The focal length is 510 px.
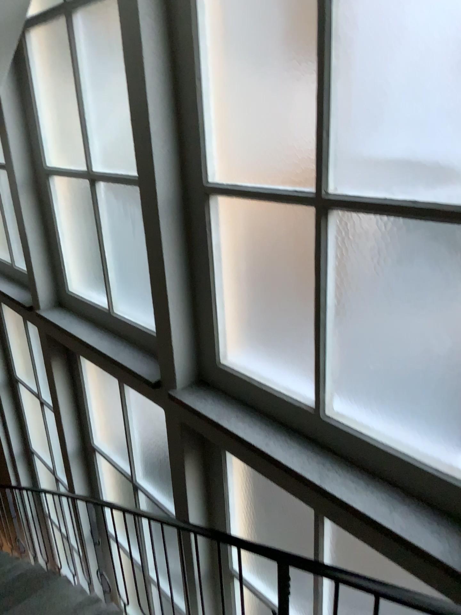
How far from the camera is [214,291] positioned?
2.33 m

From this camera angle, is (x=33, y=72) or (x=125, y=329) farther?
(x=33, y=72)

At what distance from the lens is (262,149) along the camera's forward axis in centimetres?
188

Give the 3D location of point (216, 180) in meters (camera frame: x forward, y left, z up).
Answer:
(2.13, 0.06, 0.50)

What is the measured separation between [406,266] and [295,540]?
4.63 feet

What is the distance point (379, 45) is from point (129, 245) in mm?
1748

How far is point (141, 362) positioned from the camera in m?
2.90

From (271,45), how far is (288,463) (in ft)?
4.93

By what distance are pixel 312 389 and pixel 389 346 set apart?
1.49 feet

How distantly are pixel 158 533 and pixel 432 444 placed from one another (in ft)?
5.11

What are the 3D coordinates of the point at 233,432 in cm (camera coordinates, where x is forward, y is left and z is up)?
(214, -1, -55)

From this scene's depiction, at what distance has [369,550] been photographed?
1984 mm

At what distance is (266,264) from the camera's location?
204 centimetres

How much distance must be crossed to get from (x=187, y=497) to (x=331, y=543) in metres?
0.92

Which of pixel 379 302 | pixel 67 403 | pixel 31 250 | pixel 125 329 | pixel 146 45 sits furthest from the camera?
pixel 67 403

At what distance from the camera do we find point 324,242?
69.7 inches

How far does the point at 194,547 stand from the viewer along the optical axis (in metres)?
2.32

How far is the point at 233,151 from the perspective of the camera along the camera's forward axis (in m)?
2.02

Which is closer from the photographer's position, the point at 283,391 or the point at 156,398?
the point at 283,391

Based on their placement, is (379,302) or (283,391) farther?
(283,391)

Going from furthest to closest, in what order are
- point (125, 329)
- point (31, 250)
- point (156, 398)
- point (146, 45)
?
point (31, 250) → point (125, 329) → point (156, 398) → point (146, 45)

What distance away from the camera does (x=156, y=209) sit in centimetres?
222

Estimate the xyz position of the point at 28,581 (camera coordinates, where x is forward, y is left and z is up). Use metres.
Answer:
(4.50, 1.77, -2.47)
